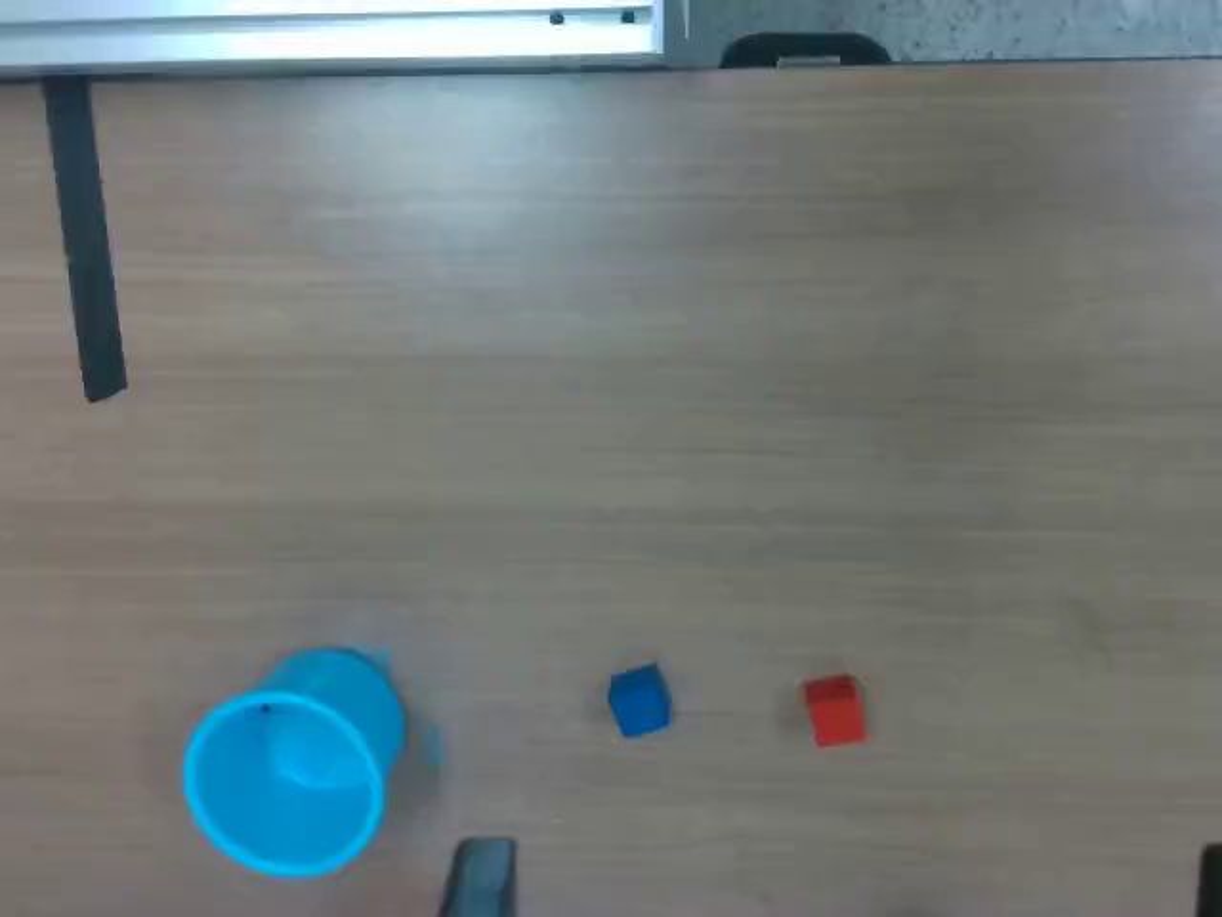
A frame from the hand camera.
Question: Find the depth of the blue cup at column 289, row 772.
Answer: 25.3 inches

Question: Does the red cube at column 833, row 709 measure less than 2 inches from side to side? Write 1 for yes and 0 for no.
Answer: 1

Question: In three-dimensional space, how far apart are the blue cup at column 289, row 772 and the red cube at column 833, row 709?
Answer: 11.7 inches

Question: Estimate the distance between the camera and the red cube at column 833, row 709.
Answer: 23.1 inches

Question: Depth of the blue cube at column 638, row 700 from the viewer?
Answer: 23.5 inches

